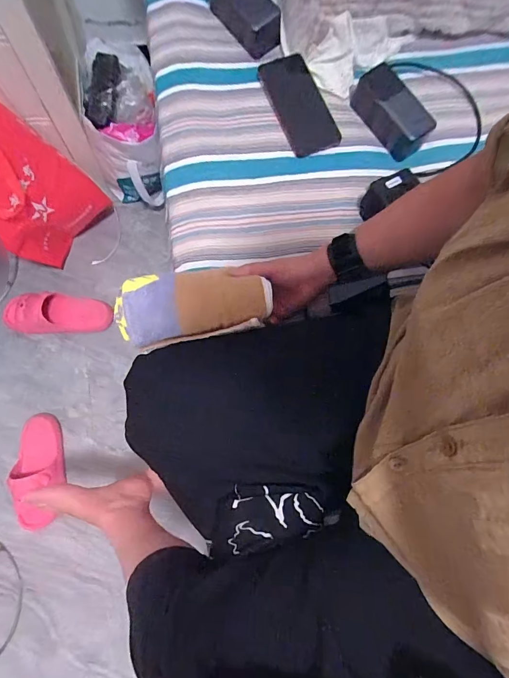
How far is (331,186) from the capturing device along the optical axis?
0.571 meters

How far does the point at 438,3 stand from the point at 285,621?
93.2 cm

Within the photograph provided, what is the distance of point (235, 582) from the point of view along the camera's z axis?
0.347m

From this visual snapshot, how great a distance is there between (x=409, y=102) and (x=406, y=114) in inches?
0.91

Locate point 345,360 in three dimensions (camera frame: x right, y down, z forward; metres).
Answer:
(0.117, 0.030, 0.464)

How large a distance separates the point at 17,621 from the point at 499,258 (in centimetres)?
118.6

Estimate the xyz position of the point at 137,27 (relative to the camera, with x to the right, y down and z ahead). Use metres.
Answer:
(-0.371, -0.976, 1.219)

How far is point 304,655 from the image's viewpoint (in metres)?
0.295

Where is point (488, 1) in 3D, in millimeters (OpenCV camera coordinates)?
(397, -568, 668)

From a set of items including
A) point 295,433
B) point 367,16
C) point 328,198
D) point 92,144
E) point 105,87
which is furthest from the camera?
point 92,144

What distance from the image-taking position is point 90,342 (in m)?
0.998

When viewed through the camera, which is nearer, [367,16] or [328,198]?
[328,198]

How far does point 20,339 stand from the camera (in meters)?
1.018

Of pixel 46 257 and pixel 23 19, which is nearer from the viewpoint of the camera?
pixel 23 19

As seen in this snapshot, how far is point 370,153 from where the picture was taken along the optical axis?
1.975ft

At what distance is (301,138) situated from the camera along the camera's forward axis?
0.579m

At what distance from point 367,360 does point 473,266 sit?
0.820 ft

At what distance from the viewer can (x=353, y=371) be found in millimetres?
463

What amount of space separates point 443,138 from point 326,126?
20.7 cm

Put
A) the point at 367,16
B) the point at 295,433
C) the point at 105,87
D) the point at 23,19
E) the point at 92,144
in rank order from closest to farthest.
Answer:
the point at 295,433, the point at 367,16, the point at 23,19, the point at 105,87, the point at 92,144

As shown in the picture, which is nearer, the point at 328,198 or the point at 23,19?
the point at 328,198

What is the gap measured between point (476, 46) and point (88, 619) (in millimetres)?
1455

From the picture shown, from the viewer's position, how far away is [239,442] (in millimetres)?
455
